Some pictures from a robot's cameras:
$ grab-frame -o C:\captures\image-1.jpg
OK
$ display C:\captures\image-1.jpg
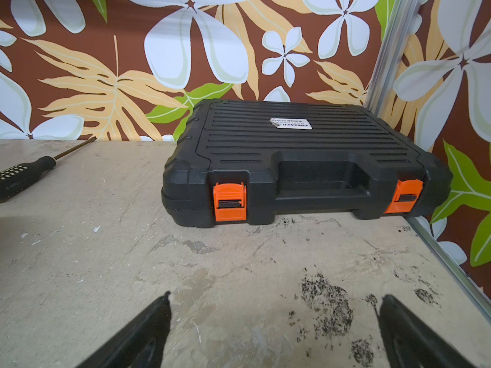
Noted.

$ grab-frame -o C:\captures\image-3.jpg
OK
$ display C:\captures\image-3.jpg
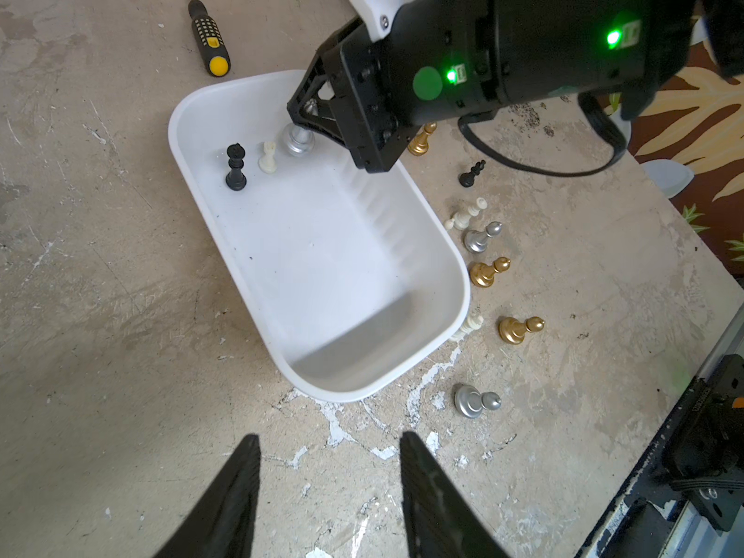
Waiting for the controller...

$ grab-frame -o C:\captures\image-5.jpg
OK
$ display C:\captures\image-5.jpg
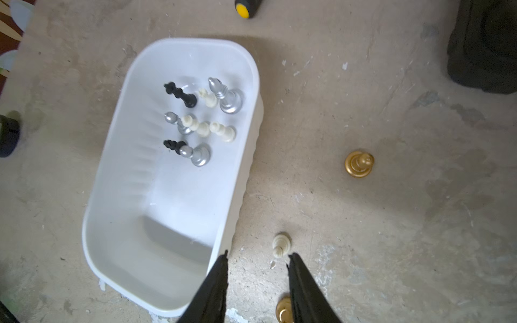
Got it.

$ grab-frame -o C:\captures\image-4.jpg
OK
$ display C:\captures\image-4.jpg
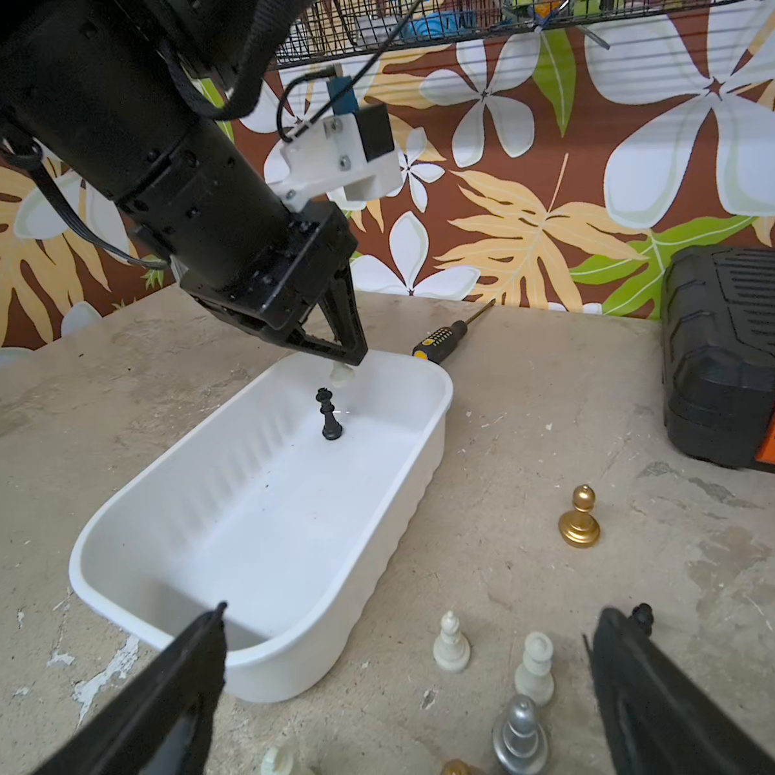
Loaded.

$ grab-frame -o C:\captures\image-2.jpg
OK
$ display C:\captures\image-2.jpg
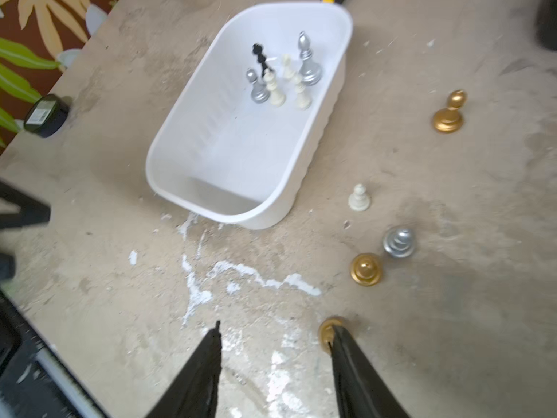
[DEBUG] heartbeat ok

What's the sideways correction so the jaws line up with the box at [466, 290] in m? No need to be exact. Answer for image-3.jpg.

0.10 metres to the right

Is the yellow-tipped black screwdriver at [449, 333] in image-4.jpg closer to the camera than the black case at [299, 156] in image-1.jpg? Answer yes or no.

No

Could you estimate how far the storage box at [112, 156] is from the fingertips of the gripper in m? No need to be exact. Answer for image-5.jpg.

0.21 metres

